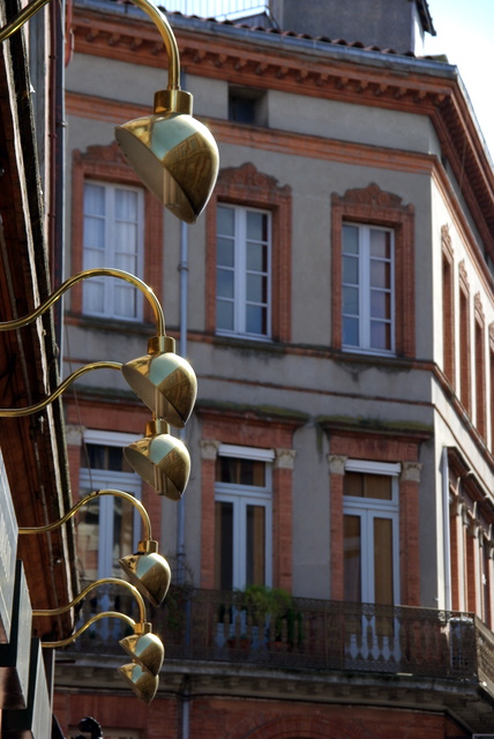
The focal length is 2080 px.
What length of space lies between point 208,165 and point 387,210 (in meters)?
25.2

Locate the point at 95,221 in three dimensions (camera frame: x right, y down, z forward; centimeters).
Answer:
(-222, -217, 3048)

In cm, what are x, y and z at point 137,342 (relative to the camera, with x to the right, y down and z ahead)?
(-157, -39, 3000)

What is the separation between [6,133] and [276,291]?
21.6m

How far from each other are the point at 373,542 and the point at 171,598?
12.5ft

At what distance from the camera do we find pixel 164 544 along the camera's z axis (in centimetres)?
2955

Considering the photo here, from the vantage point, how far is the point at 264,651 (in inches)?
1153

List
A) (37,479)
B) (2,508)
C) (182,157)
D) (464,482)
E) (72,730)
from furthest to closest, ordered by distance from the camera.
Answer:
(464,482) > (72,730) > (37,479) > (2,508) > (182,157)

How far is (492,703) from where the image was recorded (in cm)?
3047

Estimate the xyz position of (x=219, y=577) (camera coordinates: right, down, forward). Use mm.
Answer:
(-393, 3020, 30219)

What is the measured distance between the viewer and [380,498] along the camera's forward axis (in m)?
31.3

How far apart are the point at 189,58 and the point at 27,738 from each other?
16974 millimetres

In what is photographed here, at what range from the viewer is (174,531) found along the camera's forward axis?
97.6ft

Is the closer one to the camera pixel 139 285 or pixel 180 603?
pixel 139 285

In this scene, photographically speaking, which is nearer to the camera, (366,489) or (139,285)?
(139,285)

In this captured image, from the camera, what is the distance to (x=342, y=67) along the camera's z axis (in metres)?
32.1

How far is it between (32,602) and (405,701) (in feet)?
44.7

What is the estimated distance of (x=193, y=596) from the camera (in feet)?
95.7

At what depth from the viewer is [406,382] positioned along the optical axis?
104 ft

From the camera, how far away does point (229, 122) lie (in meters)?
31.3

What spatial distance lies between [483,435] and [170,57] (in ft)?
95.5

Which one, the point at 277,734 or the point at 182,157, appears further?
the point at 277,734

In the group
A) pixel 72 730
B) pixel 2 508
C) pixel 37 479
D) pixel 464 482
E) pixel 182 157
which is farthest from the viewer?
pixel 464 482
